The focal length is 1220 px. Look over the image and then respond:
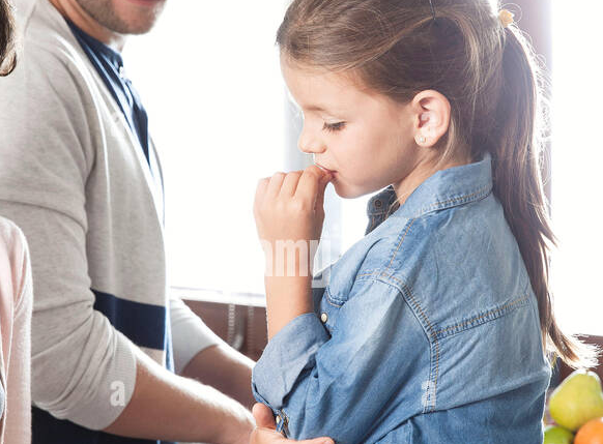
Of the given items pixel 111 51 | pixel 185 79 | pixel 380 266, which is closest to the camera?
pixel 380 266

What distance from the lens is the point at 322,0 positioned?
1196 millimetres

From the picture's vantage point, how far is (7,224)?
1.33 meters

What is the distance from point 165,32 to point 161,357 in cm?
204

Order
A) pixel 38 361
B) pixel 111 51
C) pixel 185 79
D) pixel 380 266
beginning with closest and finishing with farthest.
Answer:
1. pixel 380 266
2. pixel 38 361
3. pixel 111 51
4. pixel 185 79

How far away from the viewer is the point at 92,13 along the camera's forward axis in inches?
66.3

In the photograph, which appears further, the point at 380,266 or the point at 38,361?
the point at 38,361

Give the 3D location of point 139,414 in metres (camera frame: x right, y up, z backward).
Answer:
(-0.21, -0.25, -1.55)

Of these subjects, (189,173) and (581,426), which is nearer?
(581,426)

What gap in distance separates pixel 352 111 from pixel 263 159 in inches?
81.4

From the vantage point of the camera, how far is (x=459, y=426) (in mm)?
1087

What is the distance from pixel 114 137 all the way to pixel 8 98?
17cm

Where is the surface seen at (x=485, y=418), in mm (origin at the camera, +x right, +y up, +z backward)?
(165, -177, -1094)

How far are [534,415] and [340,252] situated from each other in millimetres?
1945

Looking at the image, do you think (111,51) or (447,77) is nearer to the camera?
(447,77)

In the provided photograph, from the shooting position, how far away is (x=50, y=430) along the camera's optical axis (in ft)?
5.37

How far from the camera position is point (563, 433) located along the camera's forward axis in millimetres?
1938

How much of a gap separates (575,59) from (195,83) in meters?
1.32

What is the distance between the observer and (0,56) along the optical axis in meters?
1.19

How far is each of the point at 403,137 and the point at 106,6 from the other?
64 cm

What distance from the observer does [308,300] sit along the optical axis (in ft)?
3.78

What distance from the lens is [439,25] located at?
3.91ft

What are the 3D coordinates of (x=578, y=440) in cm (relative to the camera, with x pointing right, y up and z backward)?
(44, -35, -192)
